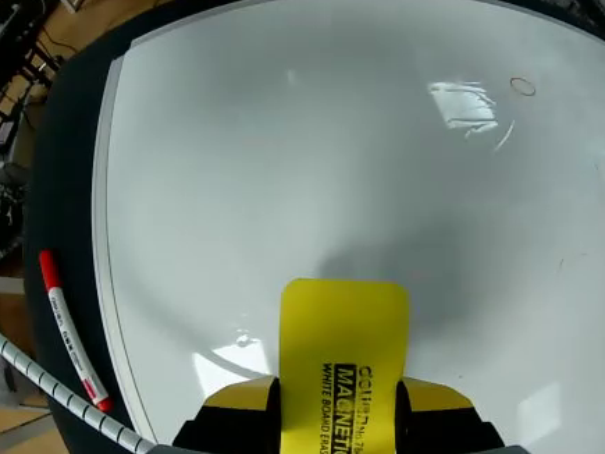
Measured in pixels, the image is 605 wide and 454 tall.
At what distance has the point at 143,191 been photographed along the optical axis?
0.190 m

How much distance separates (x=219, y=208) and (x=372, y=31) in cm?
19.6

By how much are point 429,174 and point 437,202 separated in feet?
0.065

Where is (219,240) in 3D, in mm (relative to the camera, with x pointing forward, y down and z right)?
(179, 8, -52)

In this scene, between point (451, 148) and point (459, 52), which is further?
point (459, 52)

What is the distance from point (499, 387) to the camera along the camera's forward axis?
0.145 m

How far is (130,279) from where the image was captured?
17.8cm

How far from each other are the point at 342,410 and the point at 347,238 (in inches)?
4.08

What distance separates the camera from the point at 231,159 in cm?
19.0

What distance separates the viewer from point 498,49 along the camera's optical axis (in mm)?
205

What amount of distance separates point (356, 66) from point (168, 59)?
169mm

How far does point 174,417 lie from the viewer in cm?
15.6

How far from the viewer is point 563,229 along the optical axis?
0.540 feet

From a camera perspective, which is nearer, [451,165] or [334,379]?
[334,379]

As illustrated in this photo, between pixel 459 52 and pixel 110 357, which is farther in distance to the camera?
pixel 459 52

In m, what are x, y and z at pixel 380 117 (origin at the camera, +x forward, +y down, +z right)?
(0.190, -0.077, 0.052)

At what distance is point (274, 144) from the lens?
19.0 cm

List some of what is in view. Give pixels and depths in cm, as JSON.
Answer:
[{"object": "yellow eraser", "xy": [344, 339], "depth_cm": 9.5}]
